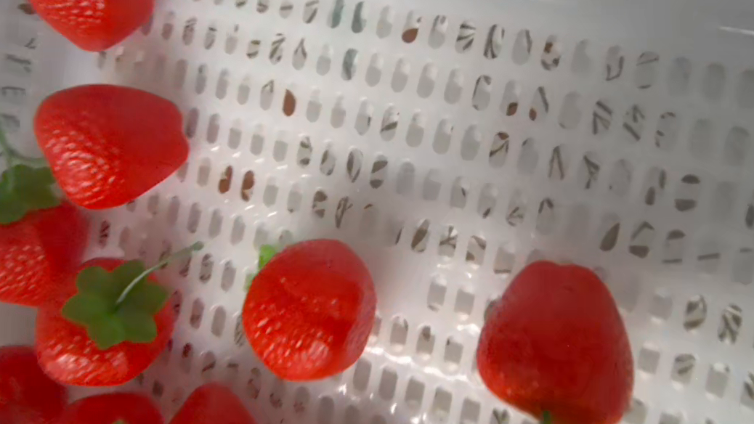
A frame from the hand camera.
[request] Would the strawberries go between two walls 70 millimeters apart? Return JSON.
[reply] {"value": true}
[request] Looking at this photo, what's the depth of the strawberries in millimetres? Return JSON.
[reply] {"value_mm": 139}
